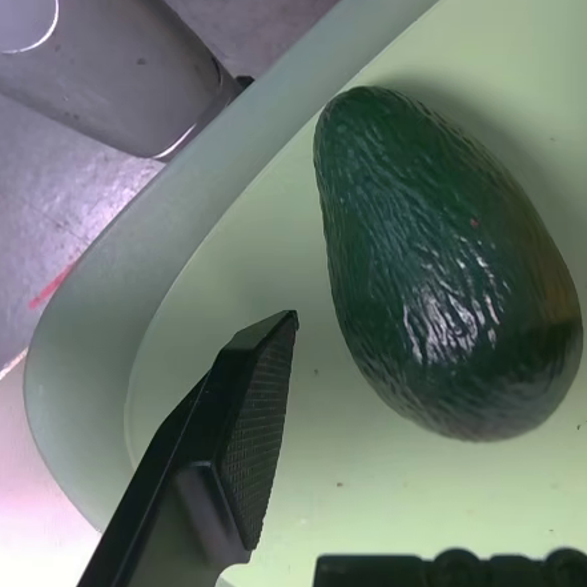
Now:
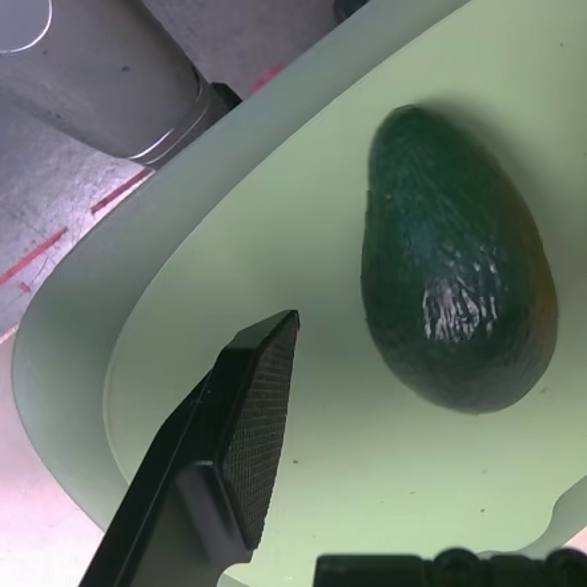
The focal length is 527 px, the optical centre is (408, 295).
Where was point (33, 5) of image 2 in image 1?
[37, 1]
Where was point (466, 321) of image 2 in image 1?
moved
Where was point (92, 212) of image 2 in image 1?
hidden
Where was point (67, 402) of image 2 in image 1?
[86, 427]
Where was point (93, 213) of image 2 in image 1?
hidden
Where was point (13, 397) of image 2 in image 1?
[30, 424]
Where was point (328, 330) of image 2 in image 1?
hidden
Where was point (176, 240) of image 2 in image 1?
[191, 242]
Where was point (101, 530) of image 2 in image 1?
hidden
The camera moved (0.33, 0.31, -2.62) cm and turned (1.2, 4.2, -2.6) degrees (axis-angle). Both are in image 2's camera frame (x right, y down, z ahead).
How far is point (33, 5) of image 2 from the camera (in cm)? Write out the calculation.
Same point in image 1: (37, 1)
Lens distortion: small
Without the rotation = (37, 1) rotated by (-1.2, -4.2, 2.6) degrees = (-4, -19)
Disparity in x = -4 - 33 = -37 px
Pixels from centre = -4 - 408 = -412 px
Depth = (focal length * move right - pixels from centre * move ahead) / disparity = (527 * 0.33 - (-412) * (-2.62)) / (-37) = (173.91 - 1079.44) / (-37) = -905.53 / (-37) = 24.5 cm
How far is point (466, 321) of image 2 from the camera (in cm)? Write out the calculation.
Same point in image 1: it moved, so can't triangulate
Depth: about 14.6 cm
